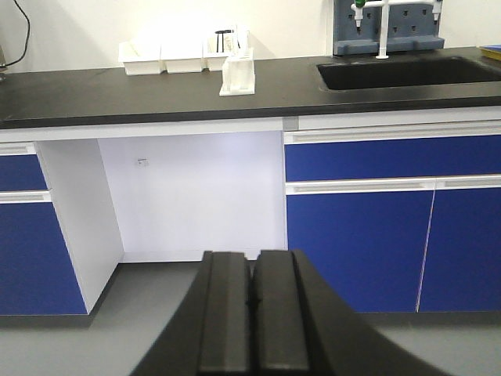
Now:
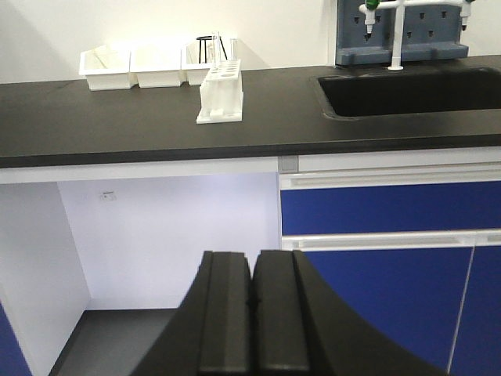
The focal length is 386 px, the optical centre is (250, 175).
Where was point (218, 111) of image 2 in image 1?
[236, 86]
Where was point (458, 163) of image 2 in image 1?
[419, 122]
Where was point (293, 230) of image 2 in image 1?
[295, 177]
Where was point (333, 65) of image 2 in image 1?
[330, 55]
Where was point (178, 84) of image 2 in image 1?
[200, 70]
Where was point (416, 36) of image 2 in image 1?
[401, 30]
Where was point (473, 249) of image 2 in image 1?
[434, 192]
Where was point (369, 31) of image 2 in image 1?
[358, 25]
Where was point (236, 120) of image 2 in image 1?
[250, 93]
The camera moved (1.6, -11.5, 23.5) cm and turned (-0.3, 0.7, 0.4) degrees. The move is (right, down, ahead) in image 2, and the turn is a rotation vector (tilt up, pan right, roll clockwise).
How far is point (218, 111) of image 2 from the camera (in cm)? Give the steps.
Same point in image 1: (236, 86)
Lens distortion: small
Without the rotation = (236, 86) rotated by (0.3, -0.7, -0.4) degrees = (231, 84)
Shift in y = 84 - 111 = -27 px
Pixels from centre = 84 - 175 = -91 px
Depth = (focal length * move down - pixels from centre * move ahead) / shift = (386 * (-11.5) - (-91) * 23.5) / (-27) = (-4439 - (-2138.5)) / (-27) = -2300.5 / (-27) = 85.2 cm
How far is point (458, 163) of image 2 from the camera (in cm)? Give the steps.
Same point in image 1: (419, 122)
Lens distortion: small
Without the rotation = (419, 122) rotated by (0.3, -0.7, -0.4) degrees = (413, 119)
Shift in x = 413 - 458 = -45 px
Pixels from centre = 413 - 250 = 163 px
Depth = (focal length * move right - pixels from centre * move ahead) / shift = (386 * 1.6 - 163 * 23.5) / (-45) = (617.6 - 3830.5) / (-45) = -3212.9 / (-45) = 71.4 cm
